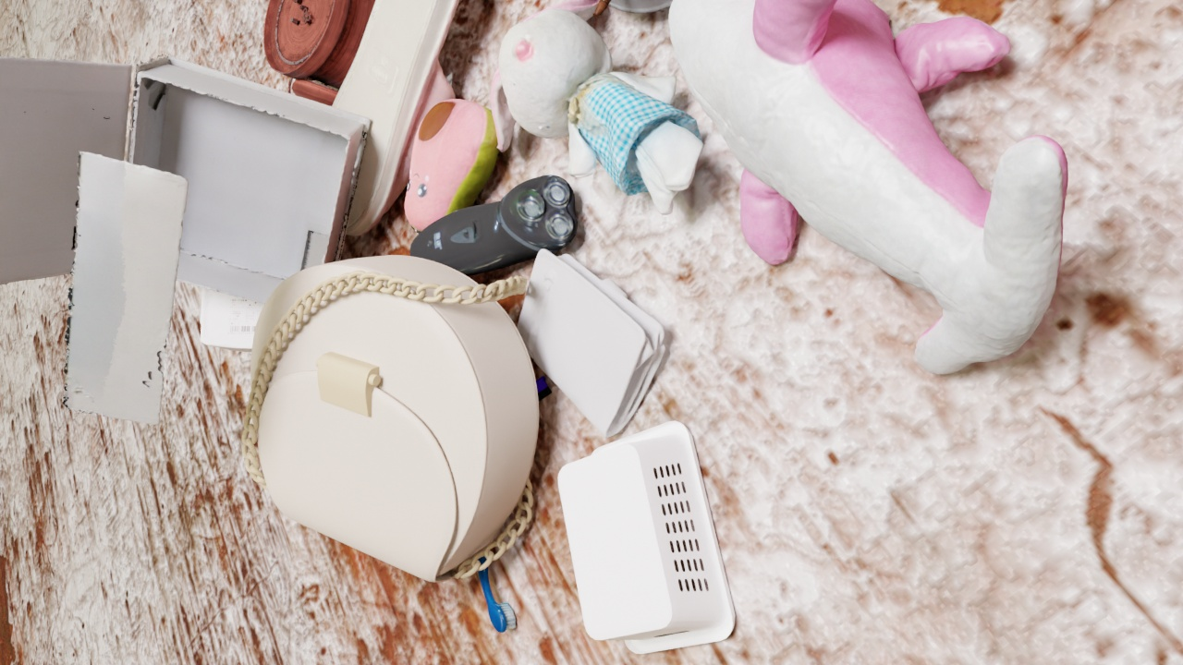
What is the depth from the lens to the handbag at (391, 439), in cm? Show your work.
Edges: (413, 256), (413, 575)
Physical size across the line of sight ≈ 22.3 cm
Size in the image = 575 − 256 = 319 px
Focal length ≈ 850 px
Depth = focal length × physical size ÷ size in the image = 850 × 22.3 ÷ 319 = 59.4 cm
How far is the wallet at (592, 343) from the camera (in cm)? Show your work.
Edges: (528, 281), (650, 386)
Physical size across the line of sight ≈ 10.7 cm
Size in the image = √((650 − 528)² + (386 − 281)²) = 161 px
Depth = focal length × physical size ÷ size in the image = 850 × 10.7 ÷ 161 = 56.5 cm
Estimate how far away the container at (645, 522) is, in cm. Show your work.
Edges: (617, 440), (667, 650)
Physical size across the line of sight ≈ 12.8 cm
Size in the image = √((667 − 617)² + (650 − 440)²) = 216 px
Depth = focal length × physical size ÷ size in the image = 850 × 12.8 ÷ 216 = 50.4 cm
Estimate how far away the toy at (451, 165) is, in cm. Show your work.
Edges: (440, 101), (419, 231)
Physical size across the line of sight ≈ 10.2 cm
Size in the image = √((440 − 419)² + (231 − 101)²) = 132 px
Depth = focal length × physical size ÷ size in the image = 850 × 10.2 ÷ 132 = 65.7 cm
